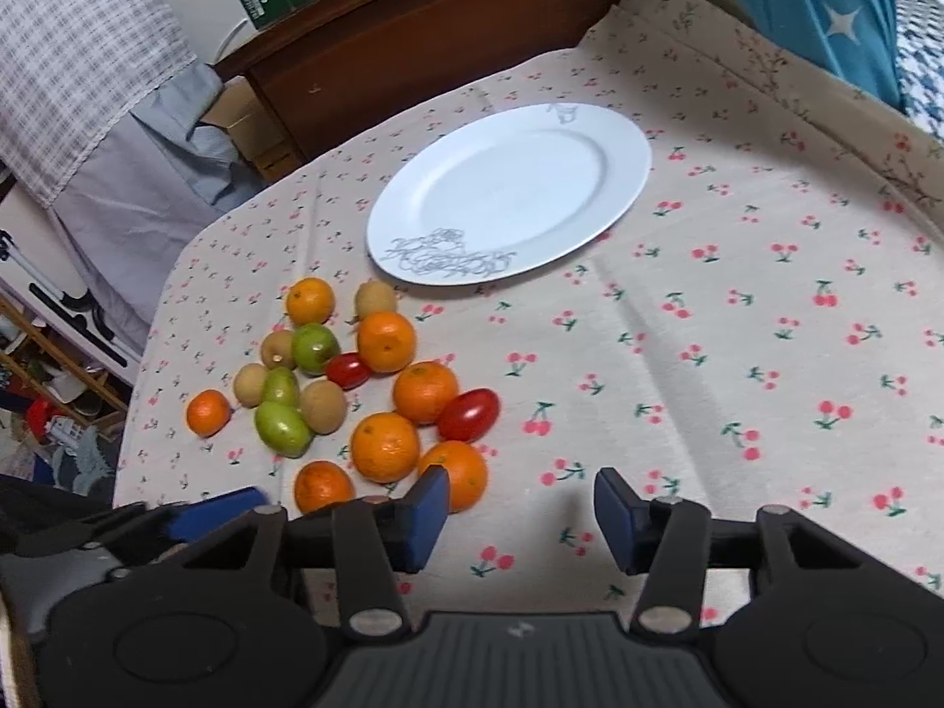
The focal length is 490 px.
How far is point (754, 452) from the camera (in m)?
0.18
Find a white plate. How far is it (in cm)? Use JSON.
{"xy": [520, 187], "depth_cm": 32.6}
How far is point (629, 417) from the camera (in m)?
0.21
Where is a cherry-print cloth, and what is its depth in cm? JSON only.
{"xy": [814, 315], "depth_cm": 20.3}
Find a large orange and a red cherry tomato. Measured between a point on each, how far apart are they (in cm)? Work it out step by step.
Large orange: pixel (385, 443), depth ≈ 21.0 cm
Red cherry tomato: pixel (472, 411), depth ≈ 21.6 cm
Difference in the image plane ≈ 4.1 cm
Depth difference = 21.6 - 21.0 = 0.6 cm
Total distance = √(difference in the image plane² + depth difference²) = √(4.1² + 0.6²) = 4.1 cm
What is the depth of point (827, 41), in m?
0.19
